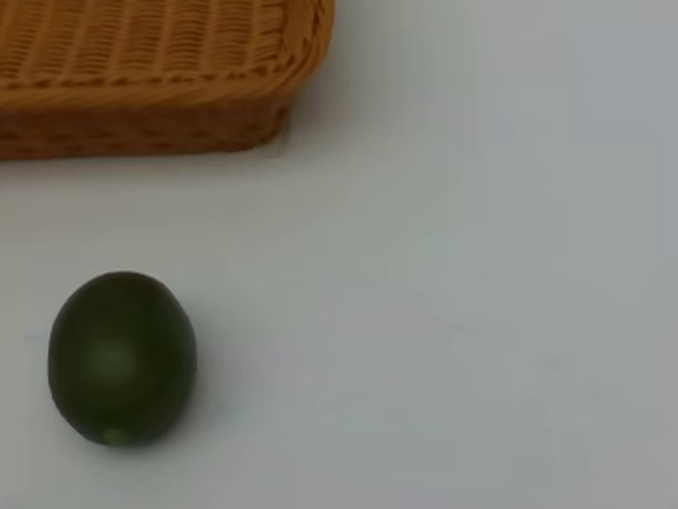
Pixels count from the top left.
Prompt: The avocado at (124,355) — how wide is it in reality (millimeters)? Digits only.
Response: 57

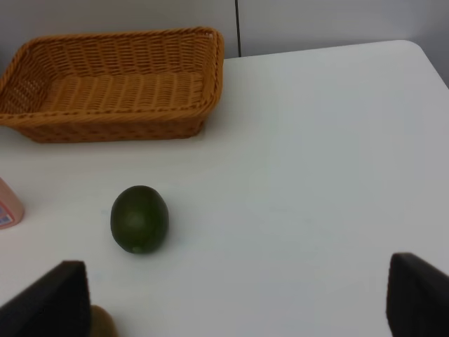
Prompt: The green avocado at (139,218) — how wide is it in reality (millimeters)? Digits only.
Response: 57

